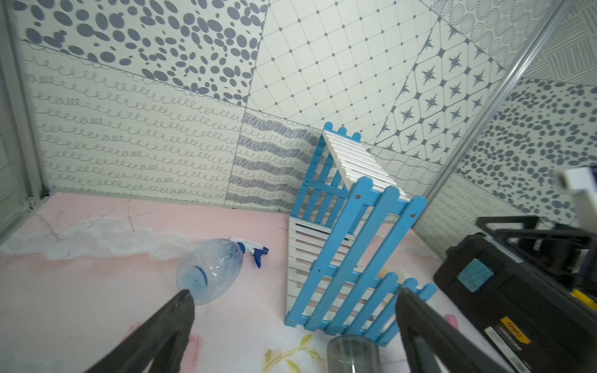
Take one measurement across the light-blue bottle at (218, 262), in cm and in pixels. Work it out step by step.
Actual size ≈ 8.7 cm
Edges: (204, 241), (232, 282)
Size in pixels = sqrt((232 - 204)^2 + (282 - 241)^2) = 50 px
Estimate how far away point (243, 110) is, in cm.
50.4
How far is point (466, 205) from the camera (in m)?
0.775
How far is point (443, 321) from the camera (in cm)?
7.2
